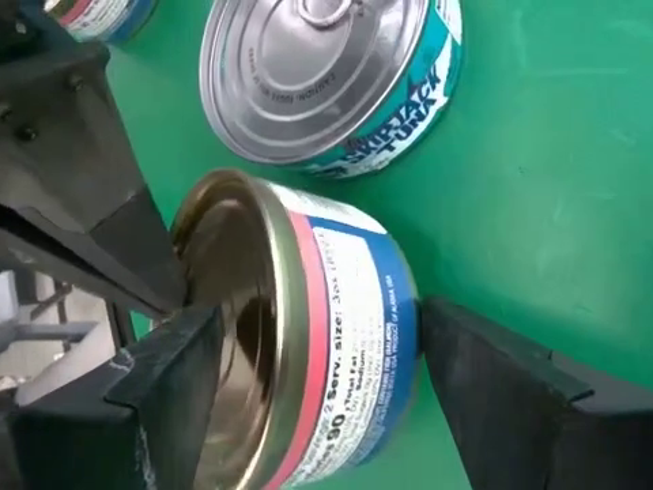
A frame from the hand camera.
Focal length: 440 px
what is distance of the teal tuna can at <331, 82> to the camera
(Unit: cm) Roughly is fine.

About 12cm

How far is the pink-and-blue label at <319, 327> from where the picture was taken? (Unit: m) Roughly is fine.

About 0.10m

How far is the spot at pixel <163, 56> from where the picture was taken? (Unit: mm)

About 225mm

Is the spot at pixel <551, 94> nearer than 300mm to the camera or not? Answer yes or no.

Yes

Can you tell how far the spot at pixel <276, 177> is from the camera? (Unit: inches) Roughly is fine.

About 7in

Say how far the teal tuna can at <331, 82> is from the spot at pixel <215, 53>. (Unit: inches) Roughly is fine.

About 2in

